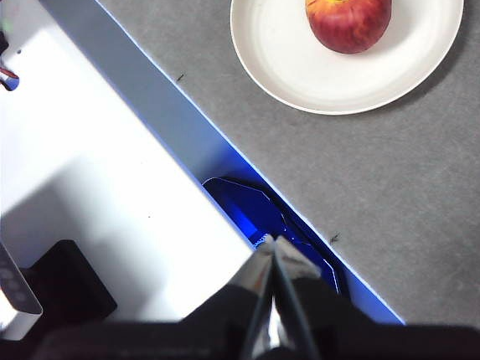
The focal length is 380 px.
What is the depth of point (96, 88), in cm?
40.5
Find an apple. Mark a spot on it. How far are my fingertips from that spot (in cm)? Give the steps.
Where the fingertips would meet: pixel (274, 249), depth ≈ 13.4 cm
Apple: pixel (347, 7), depth ≈ 28.7 cm
Forward = object depth - fingertip depth = 28.7 - 13.4 = 15.3 cm
Right of the fingertips ≈ 5.5 cm
Down from the fingertips ≈ -15.3 cm
Straight-line distance = √(forward² + right² + down²) = √(15.3² + 5.5² + (-15.3)²) = 22.3 cm
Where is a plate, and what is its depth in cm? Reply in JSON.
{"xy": [315, 79], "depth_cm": 34.9}
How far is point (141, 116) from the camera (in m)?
0.398
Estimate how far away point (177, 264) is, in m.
0.353
